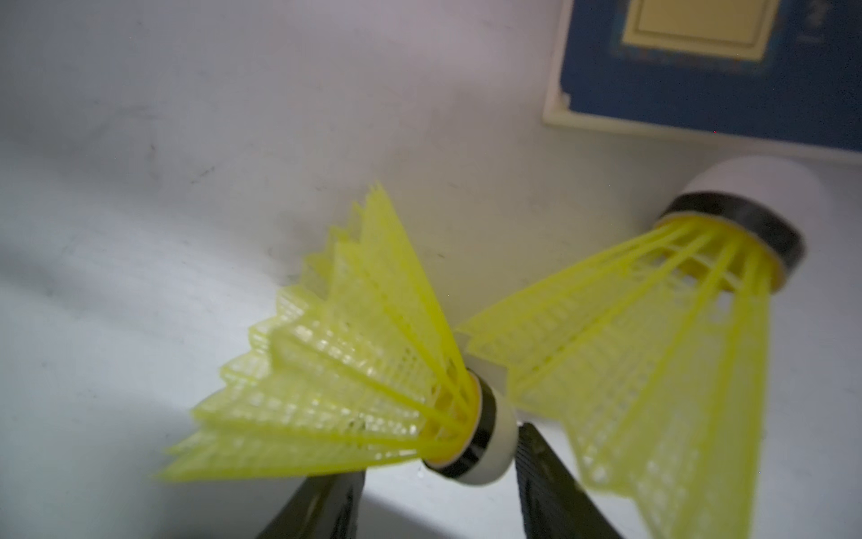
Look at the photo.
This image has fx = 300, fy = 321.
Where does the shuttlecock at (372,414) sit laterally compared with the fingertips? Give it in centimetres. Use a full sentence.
Seen from the wrist camera, the shuttlecock at (372,414) is offset from the fingertips by 1.4 cm to the left.
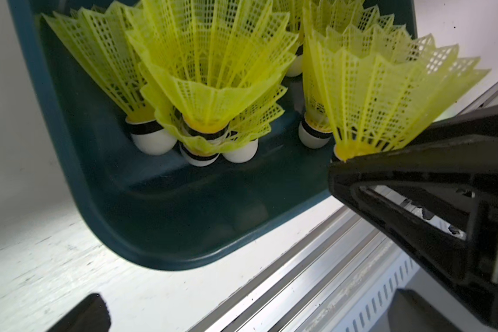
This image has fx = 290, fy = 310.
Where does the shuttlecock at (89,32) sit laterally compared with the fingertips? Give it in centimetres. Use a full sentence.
Seen from the wrist camera, the shuttlecock at (89,32) is offset from the fingertips by 6.9 cm to the left.
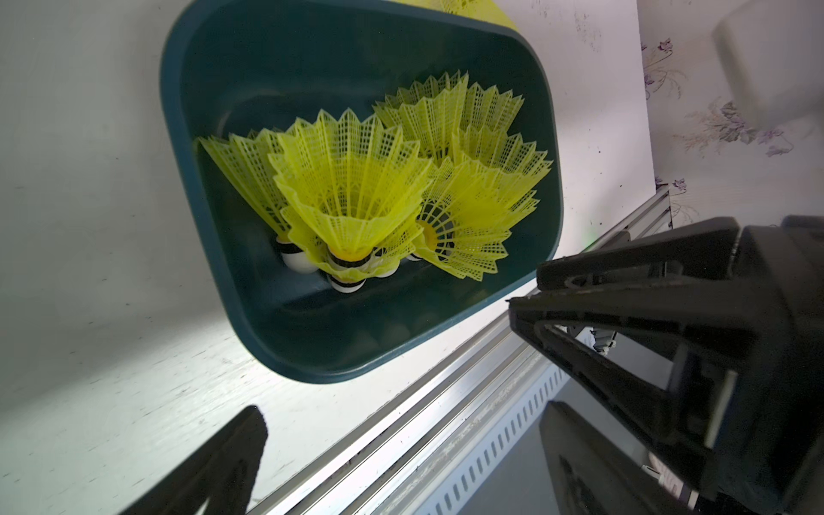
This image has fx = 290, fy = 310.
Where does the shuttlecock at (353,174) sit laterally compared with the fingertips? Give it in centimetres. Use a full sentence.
Seen from the wrist camera, the shuttlecock at (353,174) is offset from the fingertips by 2.8 cm to the left.
